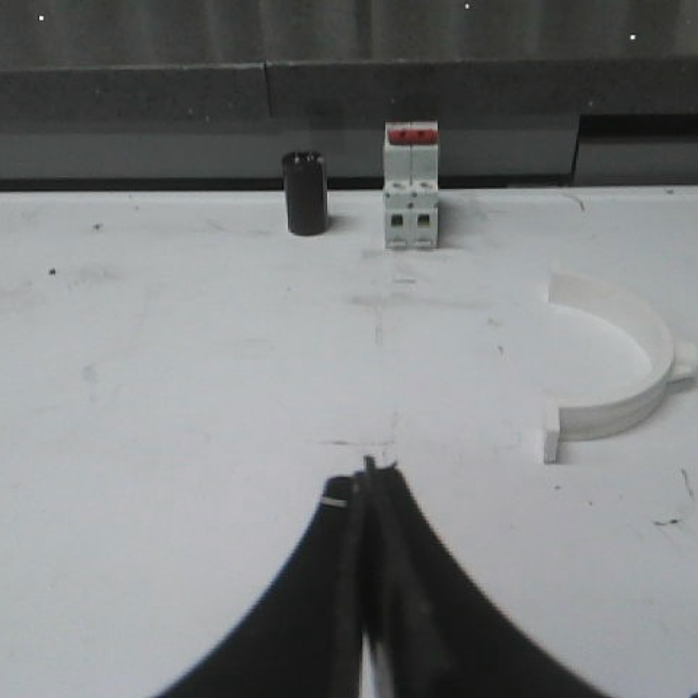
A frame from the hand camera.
Q1. how should the end effector move to reach the breaker, relative to itself
In mm, please. Digits only. Positive means left and up and forward.
A1. -31, +23, +370

Q2. How far ahead, along the approach direction, is the black cylinder from the gripper fingers? In mm, please. Digits only.
A2. 385

Q3. Find the left/right offset of the black cylinder relative to the tips of the gripper. In mm, please. Digits only. Positive means left.
A3. +40

